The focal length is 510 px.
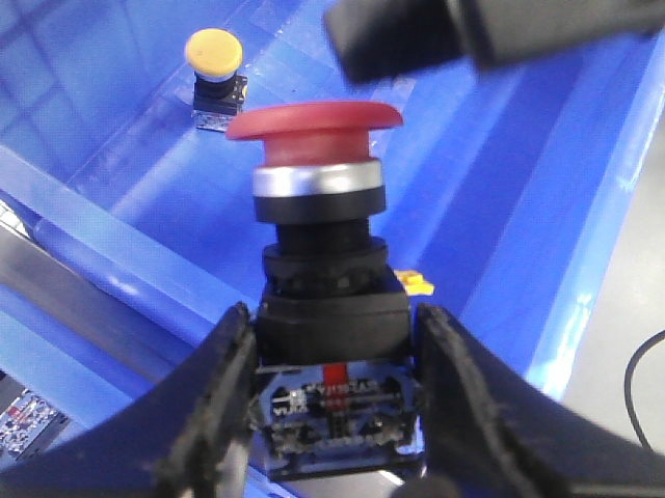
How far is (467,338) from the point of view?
9.9 centimetres

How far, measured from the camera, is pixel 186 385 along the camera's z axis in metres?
0.081

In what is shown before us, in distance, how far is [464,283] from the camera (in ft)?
1.241

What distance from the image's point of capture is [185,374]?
8.6cm

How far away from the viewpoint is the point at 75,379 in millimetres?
176

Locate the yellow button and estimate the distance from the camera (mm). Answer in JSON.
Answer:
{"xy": [213, 53], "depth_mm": 346}

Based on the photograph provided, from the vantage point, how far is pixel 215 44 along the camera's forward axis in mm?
349

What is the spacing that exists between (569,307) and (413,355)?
0.407ft

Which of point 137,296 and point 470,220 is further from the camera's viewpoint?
point 470,220

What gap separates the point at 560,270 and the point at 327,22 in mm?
148

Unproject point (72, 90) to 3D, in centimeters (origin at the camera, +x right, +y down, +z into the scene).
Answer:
(-16.8, -8.7, 33.1)

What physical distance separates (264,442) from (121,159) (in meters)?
0.329

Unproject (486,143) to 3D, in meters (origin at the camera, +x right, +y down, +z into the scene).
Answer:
(0.132, -0.071, 0.439)

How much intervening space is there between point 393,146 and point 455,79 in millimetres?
99

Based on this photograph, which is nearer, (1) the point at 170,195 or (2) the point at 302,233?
(2) the point at 302,233

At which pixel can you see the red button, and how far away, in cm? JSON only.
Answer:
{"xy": [314, 123], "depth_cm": 10.0}

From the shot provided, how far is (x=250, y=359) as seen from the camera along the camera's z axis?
0.104 metres

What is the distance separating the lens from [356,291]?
4.24 inches

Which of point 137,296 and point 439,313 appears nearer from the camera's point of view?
point 439,313
